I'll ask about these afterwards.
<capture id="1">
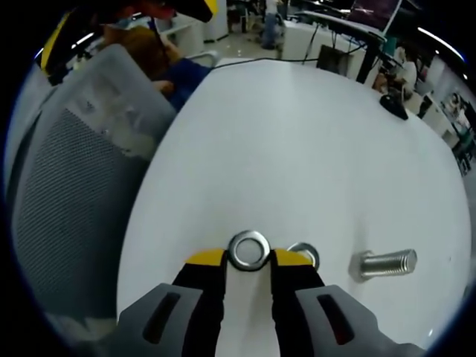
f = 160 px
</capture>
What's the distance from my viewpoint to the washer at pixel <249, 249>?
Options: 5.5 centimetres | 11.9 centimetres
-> 11.9 centimetres
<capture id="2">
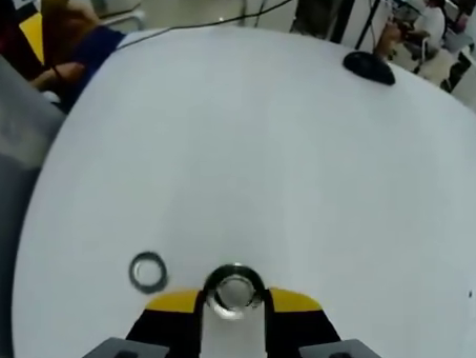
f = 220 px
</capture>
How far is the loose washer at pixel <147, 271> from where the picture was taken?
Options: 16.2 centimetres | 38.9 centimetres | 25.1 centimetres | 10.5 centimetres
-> 16.2 centimetres
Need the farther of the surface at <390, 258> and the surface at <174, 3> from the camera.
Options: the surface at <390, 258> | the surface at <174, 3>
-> the surface at <174, 3>
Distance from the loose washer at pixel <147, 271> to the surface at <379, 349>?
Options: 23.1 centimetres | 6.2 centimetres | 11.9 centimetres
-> 23.1 centimetres
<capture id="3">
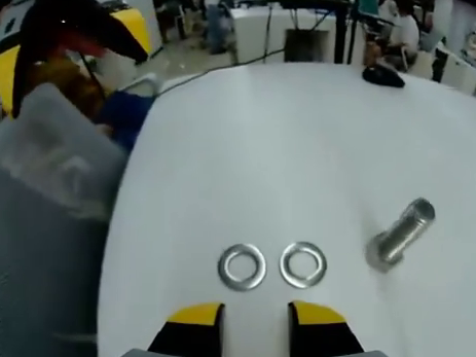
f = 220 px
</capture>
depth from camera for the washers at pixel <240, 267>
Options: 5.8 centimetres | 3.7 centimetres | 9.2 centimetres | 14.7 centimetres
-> 14.7 centimetres
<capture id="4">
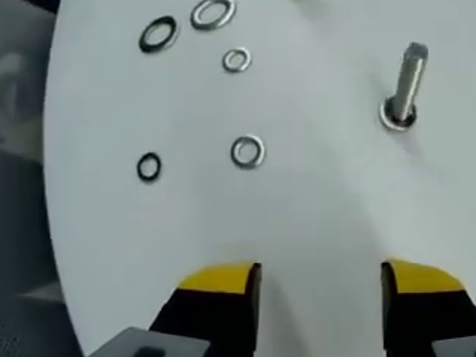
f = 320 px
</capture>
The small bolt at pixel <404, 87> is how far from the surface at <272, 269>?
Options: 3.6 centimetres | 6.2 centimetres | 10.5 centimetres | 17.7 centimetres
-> 10.5 centimetres
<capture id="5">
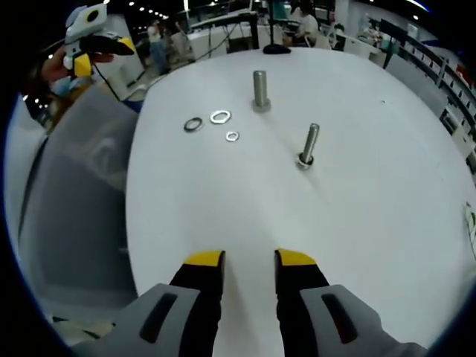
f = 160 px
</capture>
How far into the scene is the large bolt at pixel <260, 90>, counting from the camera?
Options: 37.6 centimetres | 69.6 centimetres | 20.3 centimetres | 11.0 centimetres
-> 20.3 centimetres
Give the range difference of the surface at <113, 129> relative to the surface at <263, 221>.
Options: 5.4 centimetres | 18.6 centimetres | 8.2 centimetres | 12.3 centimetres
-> 8.2 centimetres
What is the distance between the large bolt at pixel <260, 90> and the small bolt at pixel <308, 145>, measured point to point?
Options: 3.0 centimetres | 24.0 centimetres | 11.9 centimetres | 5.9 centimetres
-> 11.9 centimetres
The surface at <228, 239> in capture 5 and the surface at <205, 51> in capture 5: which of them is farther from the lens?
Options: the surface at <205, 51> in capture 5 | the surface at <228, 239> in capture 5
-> the surface at <205, 51> in capture 5
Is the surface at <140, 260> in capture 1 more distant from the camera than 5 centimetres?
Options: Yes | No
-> Yes
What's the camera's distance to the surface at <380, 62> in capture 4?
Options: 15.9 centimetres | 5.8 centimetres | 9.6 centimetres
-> 15.9 centimetres
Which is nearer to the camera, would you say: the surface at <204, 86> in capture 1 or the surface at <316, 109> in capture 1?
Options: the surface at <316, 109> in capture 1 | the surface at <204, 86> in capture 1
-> the surface at <316, 109> in capture 1
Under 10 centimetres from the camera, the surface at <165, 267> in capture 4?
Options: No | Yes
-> No
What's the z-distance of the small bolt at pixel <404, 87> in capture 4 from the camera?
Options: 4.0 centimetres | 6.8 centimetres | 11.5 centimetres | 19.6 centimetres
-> 11.5 centimetres
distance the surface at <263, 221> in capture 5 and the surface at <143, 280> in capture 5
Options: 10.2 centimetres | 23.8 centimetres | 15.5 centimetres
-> 15.5 centimetres
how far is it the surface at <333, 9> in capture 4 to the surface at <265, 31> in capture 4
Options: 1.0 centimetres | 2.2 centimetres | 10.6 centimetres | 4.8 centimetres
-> 4.8 centimetres
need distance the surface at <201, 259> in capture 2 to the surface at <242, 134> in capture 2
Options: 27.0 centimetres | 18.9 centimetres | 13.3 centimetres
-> 13.3 centimetres
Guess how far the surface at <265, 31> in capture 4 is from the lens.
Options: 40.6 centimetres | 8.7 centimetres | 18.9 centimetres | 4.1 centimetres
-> 18.9 centimetres
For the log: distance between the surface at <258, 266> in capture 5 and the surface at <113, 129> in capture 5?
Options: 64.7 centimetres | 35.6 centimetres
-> 35.6 centimetres
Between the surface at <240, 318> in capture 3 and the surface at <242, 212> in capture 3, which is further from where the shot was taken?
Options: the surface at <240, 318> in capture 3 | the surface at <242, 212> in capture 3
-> the surface at <242, 212> in capture 3
